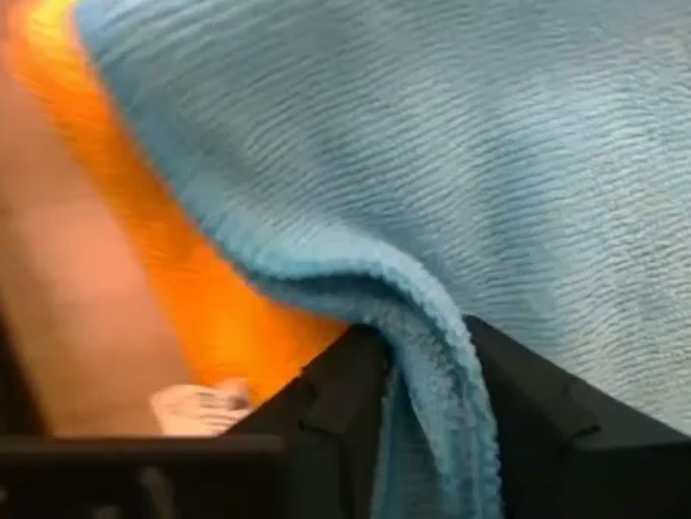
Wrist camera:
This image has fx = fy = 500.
Query: How far should the hand move laterally to line up with the towel at (534, 150) in centimeters?
Result: right by 2.6
Query: How far should the hand move laterally to line up with the yellow cloth at (250, 338) in centimeters?
Result: left by 3.7
Query: how far up or down should you move the gripper, in its own frame, to line up on the towel at (534, 150) in centimeters?
Result: up by 3.8
Query: Given the gripper's current pointing direction, how far ahead of the fingertips is the towel at (534, 150) in centimeters? Just the number.
Result: 1.5
Query: From this vantage point, how far off is the yellow cloth at (250, 338) in centimeters? Just the number.
Result: 10.9
